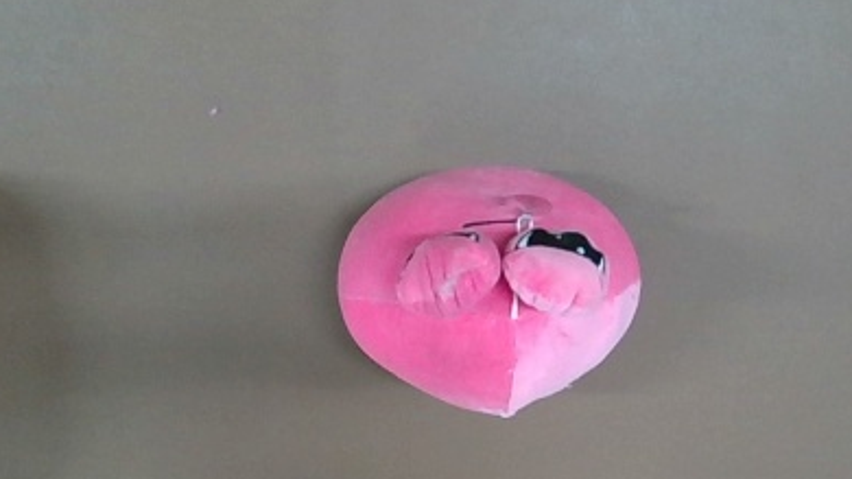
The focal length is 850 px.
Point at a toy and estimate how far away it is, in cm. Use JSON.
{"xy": [486, 278], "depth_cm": 43.1}
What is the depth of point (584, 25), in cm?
57.1
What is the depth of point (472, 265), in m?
0.423
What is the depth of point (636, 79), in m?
0.578
